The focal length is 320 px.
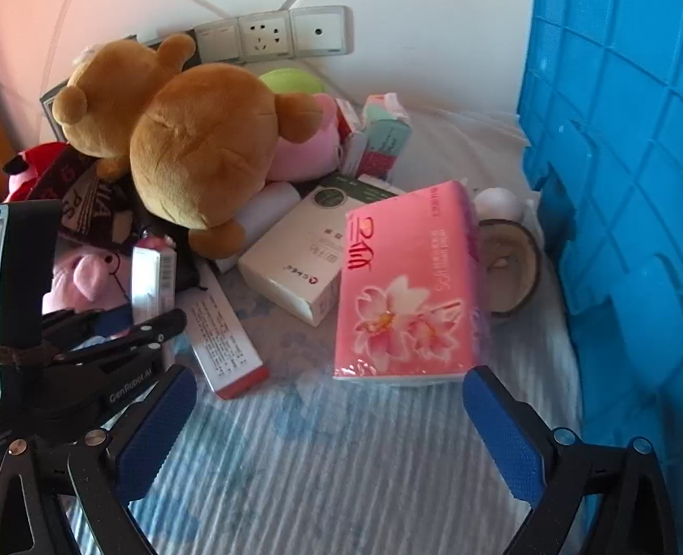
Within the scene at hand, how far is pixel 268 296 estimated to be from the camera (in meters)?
0.252

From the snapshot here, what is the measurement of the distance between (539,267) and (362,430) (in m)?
0.171

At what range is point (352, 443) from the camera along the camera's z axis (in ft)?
0.619

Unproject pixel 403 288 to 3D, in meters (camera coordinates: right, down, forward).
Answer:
(0.033, 0.006, 0.171)

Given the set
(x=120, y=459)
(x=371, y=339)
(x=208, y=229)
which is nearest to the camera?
(x=120, y=459)

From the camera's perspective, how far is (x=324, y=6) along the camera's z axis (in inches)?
13.74

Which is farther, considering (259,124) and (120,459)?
(259,124)

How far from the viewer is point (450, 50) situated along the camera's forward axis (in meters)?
0.392

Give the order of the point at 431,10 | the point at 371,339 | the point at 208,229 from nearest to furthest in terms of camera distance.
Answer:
the point at 371,339 → the point at 208,229 → the point at 431,10

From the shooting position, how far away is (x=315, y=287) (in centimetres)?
22.3

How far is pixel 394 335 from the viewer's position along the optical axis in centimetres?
16.5

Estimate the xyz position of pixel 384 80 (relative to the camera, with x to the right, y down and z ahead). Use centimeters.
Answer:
(7.2, -31.7, 44.8)

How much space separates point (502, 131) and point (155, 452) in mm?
530

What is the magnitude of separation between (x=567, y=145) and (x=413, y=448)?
216 millimetres

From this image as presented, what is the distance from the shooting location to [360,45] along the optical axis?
402 millimetres

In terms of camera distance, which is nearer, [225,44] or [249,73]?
[249,73]

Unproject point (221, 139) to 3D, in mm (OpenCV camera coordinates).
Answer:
(-71, -83, 172)

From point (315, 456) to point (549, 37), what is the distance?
33.8 cm

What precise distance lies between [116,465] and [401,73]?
1.818 feet

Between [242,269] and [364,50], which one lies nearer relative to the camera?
[242,269]

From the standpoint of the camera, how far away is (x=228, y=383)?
19.4 centimetres

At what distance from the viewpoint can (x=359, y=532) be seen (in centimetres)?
15.2

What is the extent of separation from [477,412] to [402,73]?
0.505 meters
